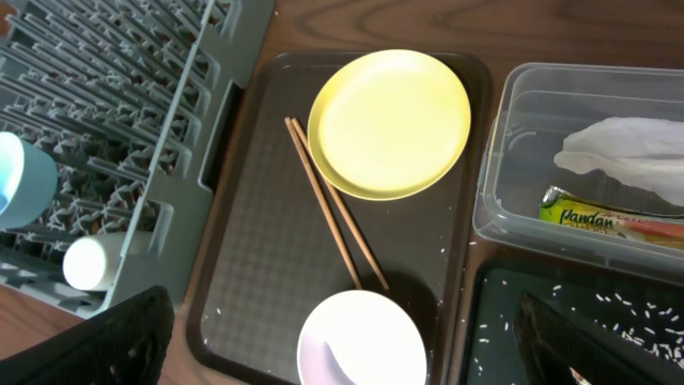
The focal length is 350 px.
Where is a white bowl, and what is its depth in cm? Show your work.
Location: (359, 347)
Edge pixels: (299, 337), (420, 337)
Size in the image = 420 - 299 = 121 px
True size ~ 11.3 cm
Distance = focal length * true size / size in the image = 350 * 11.3 / 121 = 32.7 cm
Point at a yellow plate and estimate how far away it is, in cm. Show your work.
Location: (390, 111)
Edge pixels: (309, 125), (469, 125)
Size in the image = 469 - 309 = 160 px
True size ~ 18.4 cm
Distance = focal length * true size / size in the image = 350 * 18.4 / 160 = 40.2 cm
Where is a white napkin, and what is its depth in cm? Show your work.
Location: (631, 148)
Edge pixels: (619, 180), (639, 117)
Size in the image = sqrt((639 - 619)**2 + (180 - 117)**2) = 66 px
True size ~ 5.5 cm
Distance = focal length * true size / size in the image = 350 * 5.5 / 66 = 29.2 cm
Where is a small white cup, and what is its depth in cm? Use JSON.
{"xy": [91, 262], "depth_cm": 36.5}
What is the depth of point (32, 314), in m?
0.510
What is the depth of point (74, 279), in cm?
36.7
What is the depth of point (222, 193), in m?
0.458
